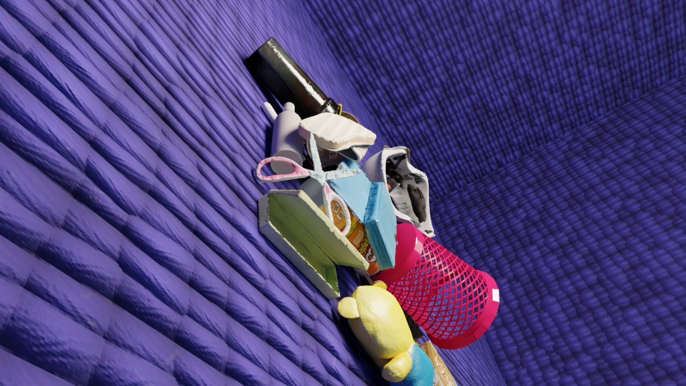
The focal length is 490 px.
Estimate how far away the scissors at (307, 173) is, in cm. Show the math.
Opposite edges: (256, 166), (350, 226)
True span parallel to the image plane ~ 16.6 cm
Apparent span = sqrt((350 - 256)**2 + (226 - 166)**2) = 112 px
Distance = focal length * true span / apparent span = 490 * 16.6 / 112 = 72.6 cm
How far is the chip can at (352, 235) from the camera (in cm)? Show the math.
Opposite edges: (311, 178), (377, 272)
True span parallel to the image plane ~ 20.2 cm
Apparent span = sqrt((377 - 311)**2 + (272 - 178)**2) = 115 px
Distance = focal length * true span / apparent span = 490 * 20.2 / 115 = 86.1 cm
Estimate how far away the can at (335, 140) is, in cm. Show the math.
Opposite edges: (298, 133), (372, 133)
True span parallel to the image plane ~ 16.0 cm
Apparent span = 372 - 298 = 74 px
Distance = focal length * true span / apparent span = 490 * 16.0 / 74 = 105.9 cm
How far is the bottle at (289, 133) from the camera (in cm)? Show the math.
Opposite edges: (287, 102), (287, 173)
True span parallel to the image plane ~ 12.5 cm
Apparent span = 173 - 102 = 71 px
Distance = focal length * true span / apparent span = 490 * 12.5 / 71 = 86.3 cm
